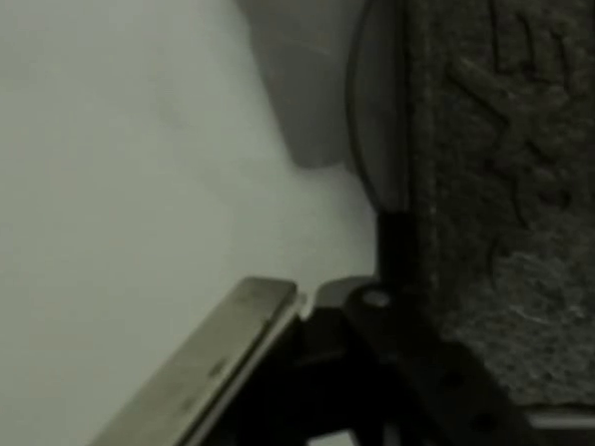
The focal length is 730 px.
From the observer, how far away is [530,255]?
141 millimetres

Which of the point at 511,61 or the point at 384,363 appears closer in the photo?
the point at 384,363

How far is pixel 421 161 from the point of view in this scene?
14.3 cm

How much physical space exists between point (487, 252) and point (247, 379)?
0.060 metres

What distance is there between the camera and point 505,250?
142 millimetres

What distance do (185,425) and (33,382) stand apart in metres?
0.132

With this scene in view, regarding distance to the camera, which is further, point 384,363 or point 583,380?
point 583,380

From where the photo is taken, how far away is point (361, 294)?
0.124 m

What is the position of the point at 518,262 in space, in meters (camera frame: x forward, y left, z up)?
(0.141, -0.044, -0.008)

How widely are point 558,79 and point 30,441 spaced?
0.556 ft

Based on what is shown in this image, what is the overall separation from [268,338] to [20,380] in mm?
125

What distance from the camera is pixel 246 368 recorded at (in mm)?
106

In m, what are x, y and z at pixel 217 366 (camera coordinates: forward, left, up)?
(0.106, 0.011, -0.020)

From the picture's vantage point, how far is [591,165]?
140 mm

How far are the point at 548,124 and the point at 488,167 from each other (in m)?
0.015

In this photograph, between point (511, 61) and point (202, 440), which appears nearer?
point (202, 440)

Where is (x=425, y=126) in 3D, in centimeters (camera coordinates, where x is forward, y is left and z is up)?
(14.3, -2.5, 1.9)

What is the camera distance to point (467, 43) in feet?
0.464

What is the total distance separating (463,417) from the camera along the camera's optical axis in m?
0.087

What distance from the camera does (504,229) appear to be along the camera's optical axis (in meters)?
0.142

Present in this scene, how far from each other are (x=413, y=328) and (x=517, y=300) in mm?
40
